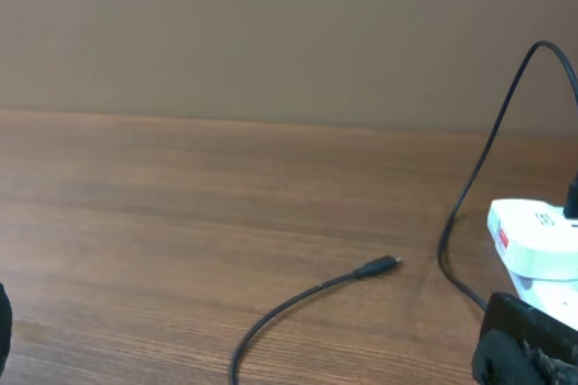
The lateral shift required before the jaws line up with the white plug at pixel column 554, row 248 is 19.7 cm to the right.
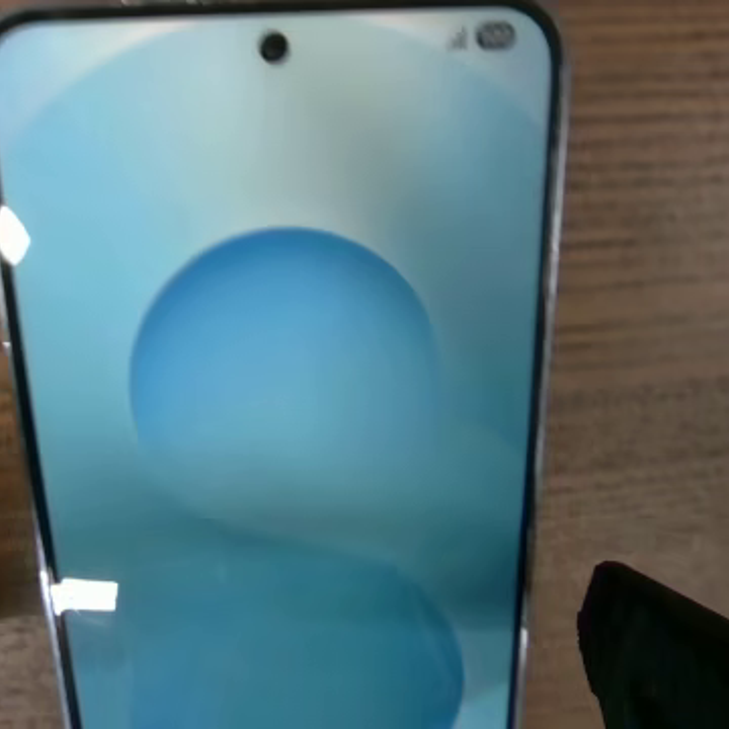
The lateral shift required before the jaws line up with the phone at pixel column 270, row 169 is 0.1 cm to the right.
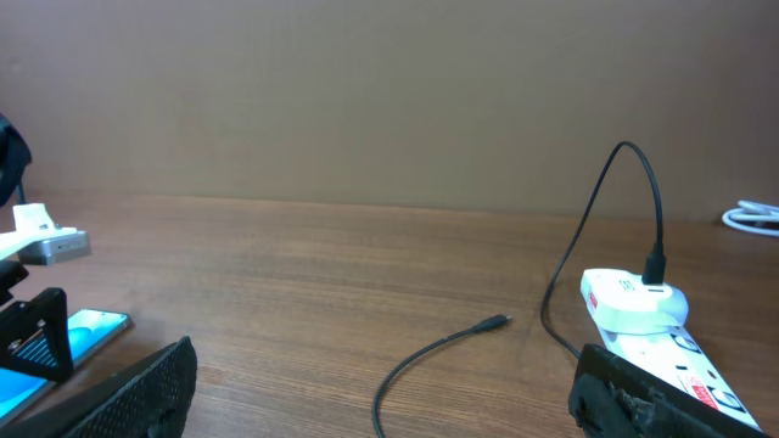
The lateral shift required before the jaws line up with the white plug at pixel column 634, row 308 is 19.7 cm to the right.
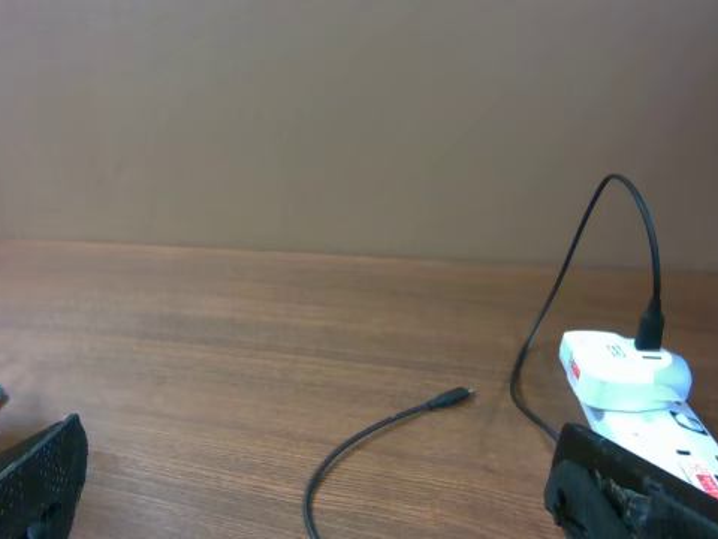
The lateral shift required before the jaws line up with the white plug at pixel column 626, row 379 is 19.7 cm to the right.
